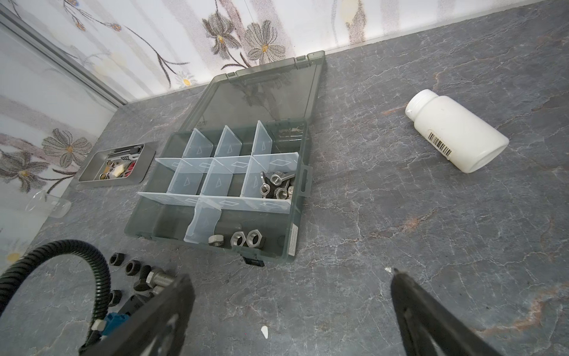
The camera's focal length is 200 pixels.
> What's the camera's distance to the containers at 233,173 (cm)?
37 cm
> what is distance between the white bottle at 455,135 and the spot at 98,234
Use cm.
66 cm
> So is the white bottle at 455,135 further from the camera than 9.4 cm, would you say?
yes
> dist the containers at 233,173 to the steel tray at 92,175 (cm)?
45 cm
